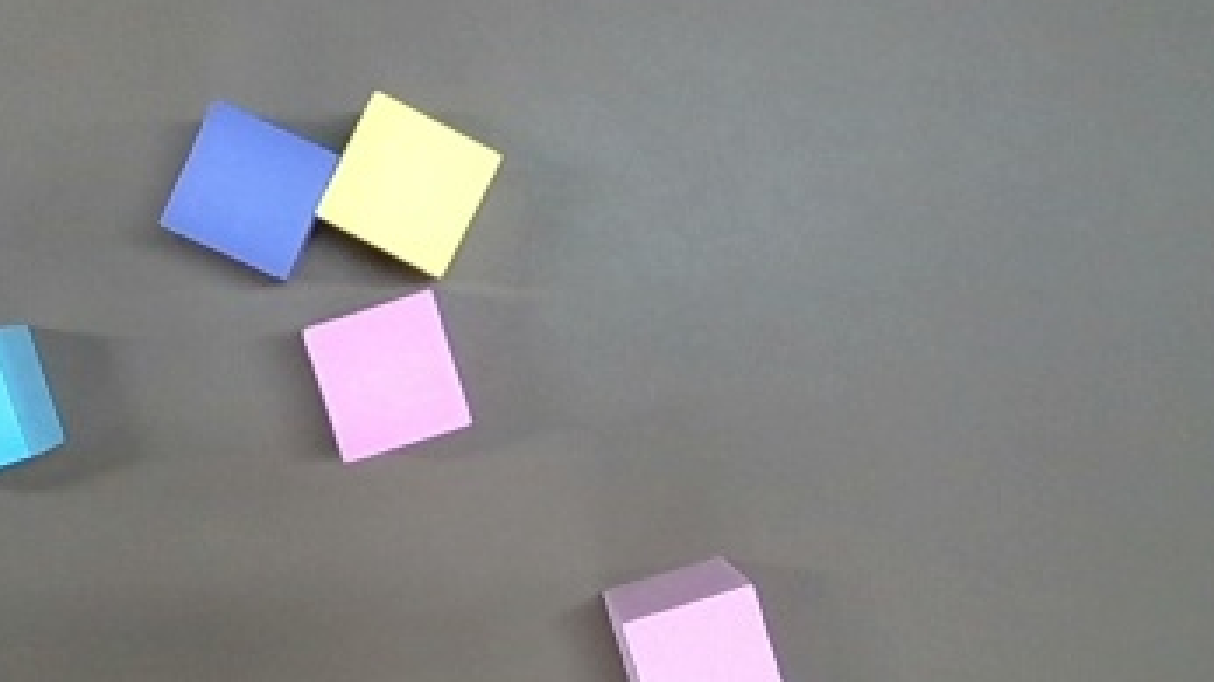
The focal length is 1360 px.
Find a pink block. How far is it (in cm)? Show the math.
Pixel: (687, 624)
Edges: (626, 672), (763, 631)
Size in pixels = sqrt((763 - 626)**2 + (672 - 631)**2) = 143 px
True size ~ 6.2 cm
Depth = focal length * true size / size in pixels = 1360 * 6.2 / 143 = 59.0 cm
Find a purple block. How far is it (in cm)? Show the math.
Pixel: (253, 180)
Edges: (222, 254), (278, 126)
Size in pixels = sqrt((278 - 222)**2 + (254 - 126)**2) = 140 px
True size ~ 6.0 cm
Depth = focal length * true size / size in pixels = 1360 * 6.0 / 140 = 58.3 cm
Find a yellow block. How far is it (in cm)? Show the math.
Pixel: (407, 187)
Edges: (344, 152), (469, 215)
Size in pixels = sqrt((469 - 344)**2 + (215 - 152)**2) = 140 px
True size ~ 6.0 cm
Depth = focal length * true size / size in pixels = 1360 * 6.0 / 140 = 58.3 cm
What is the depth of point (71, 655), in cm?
65.0
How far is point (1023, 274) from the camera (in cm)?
64.5
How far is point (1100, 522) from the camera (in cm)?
64.8
